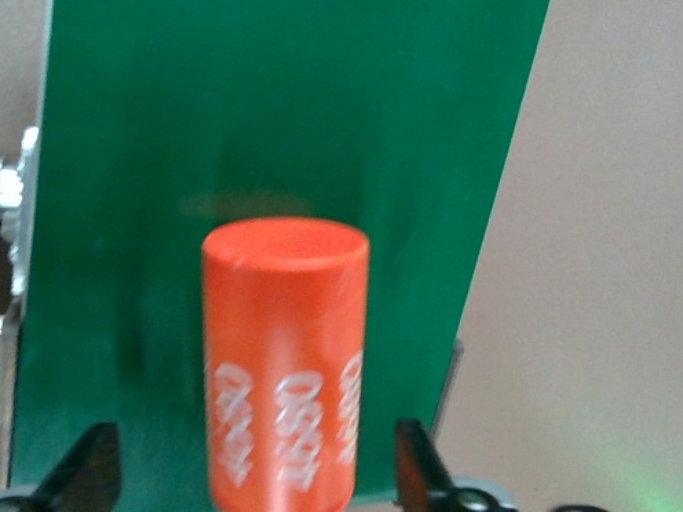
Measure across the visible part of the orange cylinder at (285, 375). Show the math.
Real span ~ 4.5 cm
Edges: (204, 375), (361, 375)
Apparent span = 361 - 204 = 157 px
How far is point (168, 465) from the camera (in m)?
0.181
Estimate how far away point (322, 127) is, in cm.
16.4
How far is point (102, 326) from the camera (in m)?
0.161
